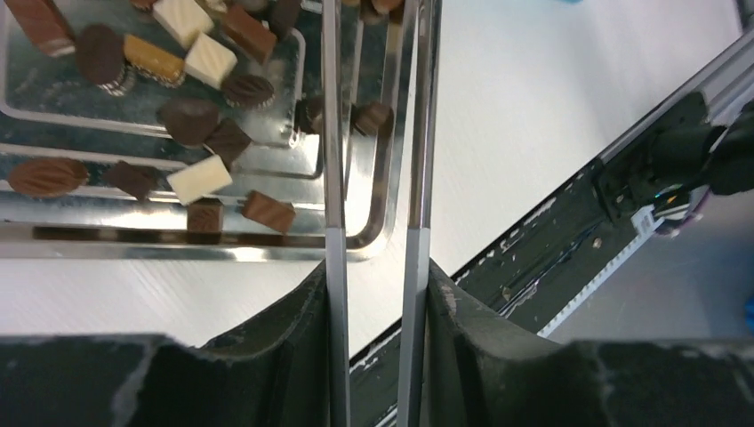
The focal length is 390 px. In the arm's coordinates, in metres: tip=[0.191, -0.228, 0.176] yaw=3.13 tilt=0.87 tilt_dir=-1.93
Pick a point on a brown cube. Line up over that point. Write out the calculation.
Brown cube: at (273, 213)
Where the gripper would land: (301, 222)
Error right in the picture: about -0.023 m
Error up in the picture: about 0.010 m
Picture right, in the arm's axes = (cos(yaw), sin(yaw)) = (cos(3.13), sin(3.13)) = (-1.000, 0.012)
Picture up, in the arm's axes = (-sin(yaw), cos(yaw)) = (-0.012, -1.000)
Move = error right * picture right + error up * picture up = -0.023 * (-1.000, 0.012) + 0.010 * (-0.012, -1.000) = (0.023, -0.010) m
Target = tip + move = (0.191, -0.228) + (0.023, -0.010) = (0.214, -0.238) m
Distance to move = sqrt(0.023^2 + (-0.010)^2) = 0.025 m
Lined up before the move (within 0.02 m)? 0.025 >= 0.02, so no
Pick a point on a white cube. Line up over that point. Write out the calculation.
White cube: at (192, 22)
Where the gripper would land: (301, 222)
Error right in the picture: about -0.071 m
Error up in the picture: about 0.134 m
Picture right, in the arm's axes = (cos(yaw), sin(yaw)) = (cos(3.13), sin(3.13)) = (-1.000, 0.012)
Picture up, in the arm's axes = (-sin(yaw), cos(yaw)) = (-0.012, -1.000)
Move = error right * picture right + error up * picture up = -0.071 * (-1.000, 0.012) + 0.134 * (-0.012, -1.000) = (0.069, -0.135) m
Target = tip + move = (0.191, -0.228) + (0.069, -0.135) = (0.260, -0.363) m
Distance to move = sqrt(0.069^2 + (-0.135)^2) = 0.152 m
Lined up before the move (within 0.02 m)? 0.152 >= 0.02, so no
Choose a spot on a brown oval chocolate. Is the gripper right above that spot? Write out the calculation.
Brown oval chocolate: at (48, 177)
Where the gripper would land: (301, 222)
Error right in the picture: about -0.152 m
Error up in the picture: about 0.036 m
Picture right, in the arm's axes = (cos(yaw), sin(yaw)) = (cos(3.13), sin(3.13)) = (-1.000, 0.012)
Picture up, in the arm's axes = (-sin(yaw), cos(yaw)) = (-0.012, -1.000)
Move = error right * picture right + error up * picture up = -0.152 * (-1.000, 0.012) + 0.036 * (-0.012, -1.000) = (0.152, -0.038) m
Target = tip + move = (0.191, -0.228) + (0.152, -0.038) = (0.343, -0.266) m
Distance to move = sqrt(0.152^2 + (-0.038)^2) = 0.157 m
Lined up (within 0.02 m)? 0.157 >= 0.02, so no
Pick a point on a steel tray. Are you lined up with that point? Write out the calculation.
Steel tray: at (64, 120)
Where the gripper would land: (301, 222)
Error right in the picture: about -0.147 m
Error up in the picture: about 0.071 m
Picture right, in the arm's axes = (cos(yaw), sin(yaw)) = (cos(3.13), sin(3.13)) = (-1.000, 0.012)
Picture up, in the arm's axes = (-sin(yaw), cos(yaw)) = (-0.012, -1.000)
Move = error right * picture right + error up * picture up = -0.147 * (-1.000, 0.012) + 0.071 * (-0.012, -1.000) = (0.146, -0.073) m
Target = tip + move = (0.191, -0.228) + (0.146, -0.073) = (0.337, -0.301) m
Distance to move = sqrt(0.146^2 + (-0.073)^2) = 0.163 m
Lined up (within 0.02 m)? 0.163 >= 0.02, so no
